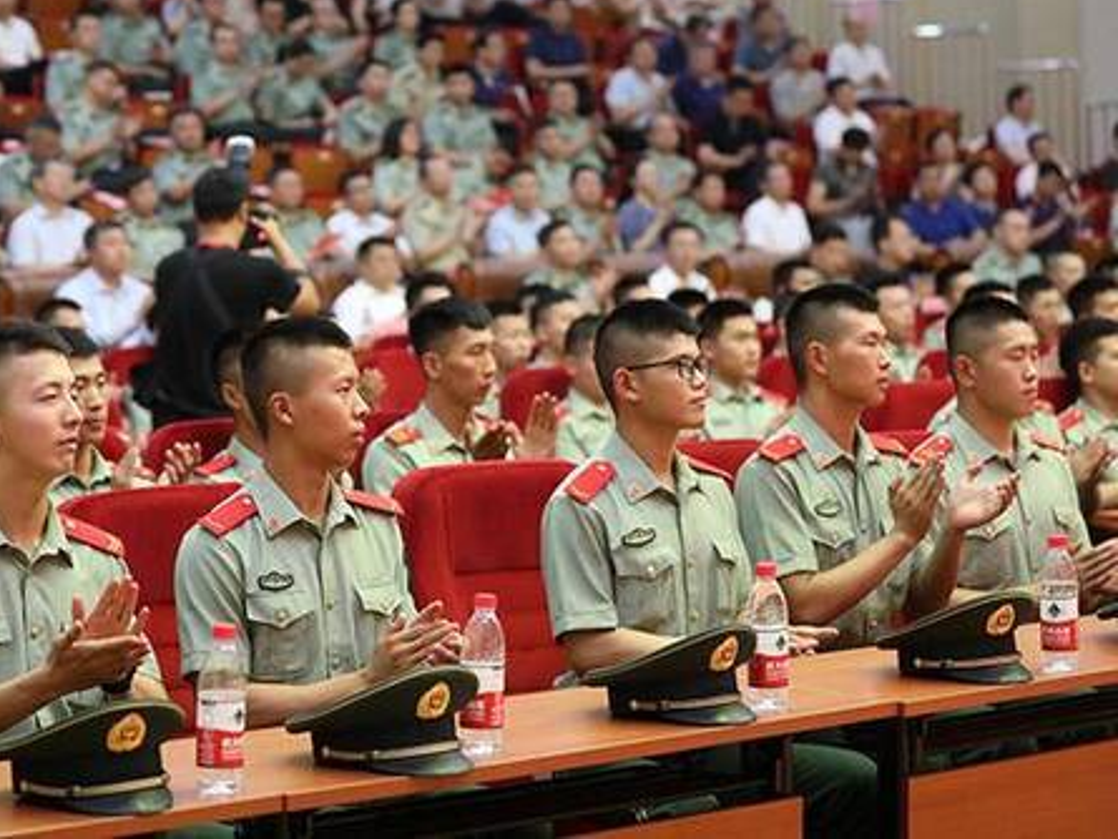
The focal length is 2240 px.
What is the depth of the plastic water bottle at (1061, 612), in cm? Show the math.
Endpoints: (1057, 534), (1057, 673)
Actual span ~ 27.0 cm
Span in pixels = 673 - 534 = 139 px
Depth = focal length * actual span / span in pixels = 2240 * 27.0 / 139 = 435.1 cm
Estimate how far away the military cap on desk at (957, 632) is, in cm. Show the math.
Endpoints: (877, 644), (1018, 644)
Actual span ~ 26.1 cm
Span in pixels = 1018 - 877 = 141 px
Depth = focal length * actual span / span in pixels = 2240 * 26.1 / 141 = 414.6 cm
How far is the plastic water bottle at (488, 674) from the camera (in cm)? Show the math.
Endpoints: (483, 593), (482, 759)
Actual span ~ 27.6 cm
Span in pixels = sqrt((483 - 482)**2 + (759 - 593)**2) = 166 px
Depth = focal length * actual span / span in pixels = 2240 * 27.6 / 166 = 372.4 cm
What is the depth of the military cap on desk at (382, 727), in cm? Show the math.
Endpoints: (286, 727), (459, 727)
Actual span ~ 26.9 cm
Span in pixels = 459 - 286 = 173 px
Depth = focal length * actual span / span in pixels = 2240 * 26.9 / 173 = 348.3 cm
